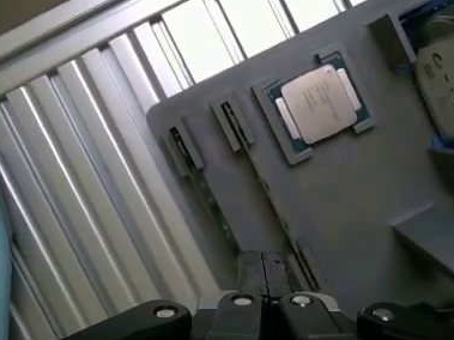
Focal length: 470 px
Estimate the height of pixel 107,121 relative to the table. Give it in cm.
roughly 0.0 cm
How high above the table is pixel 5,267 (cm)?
roughly 3.4 cm
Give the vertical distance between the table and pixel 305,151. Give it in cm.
roughly 2.0 cm
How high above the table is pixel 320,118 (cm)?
roughly 2.3 cm
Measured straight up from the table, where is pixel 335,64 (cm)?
roughly 2.0 cm
